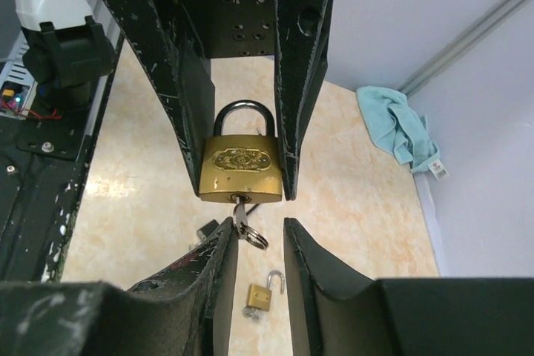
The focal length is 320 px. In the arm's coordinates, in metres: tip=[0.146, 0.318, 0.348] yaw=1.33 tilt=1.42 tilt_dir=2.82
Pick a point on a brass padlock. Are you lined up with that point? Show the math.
Brass padlock: at (241, 172)
Where the gripper would land if lowered straight down: (136, 314)
Error right in the picture ~ -0.017 m (measured in the arm's xy plane; from this camera angle, the point appears right of the landing spot)
Error up in the picture ~ 0.016 m
Picture right, in the arm's axes = (cos(yaw), sin(yaw)) = (cos(1.33), sin(1.33)) = (0.238, 0.971)
Picture up, in the arm's axes = (-sin(yaw), cos(yaw)) = (-0.971, 0.238)
Move = error right * picture right + error up * picture up = -0.017 * (0.238, 0.971) + 0.016 * (-0.971, 0.238) = (-0.020, -0.013) m
Goal = tip + move = (0.146, 0.318) + (-0.020, -0.013) = (0.126, 0.305) m
Length of the move = sqrt((-0.020)**2 + (-0.013)**2) = 0.024 m
Lined up (within 0.02 m)? 0.024 >= 0.02, so no
